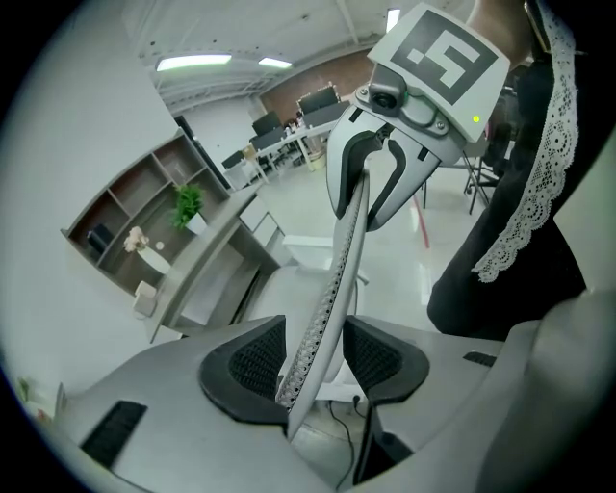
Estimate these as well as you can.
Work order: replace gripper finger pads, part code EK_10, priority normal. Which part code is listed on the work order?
Part code EK_10
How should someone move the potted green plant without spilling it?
Hold it by its white pot and keep it upright.
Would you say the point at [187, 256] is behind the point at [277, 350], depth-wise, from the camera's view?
Yes
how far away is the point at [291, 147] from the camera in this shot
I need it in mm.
3399 millimetres
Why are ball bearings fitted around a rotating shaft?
They reduce friction so the shaft can turn smoothly while being supported.
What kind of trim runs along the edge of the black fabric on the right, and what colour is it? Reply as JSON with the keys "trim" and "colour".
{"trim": "lace", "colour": "white"}
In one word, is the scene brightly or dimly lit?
Brightly
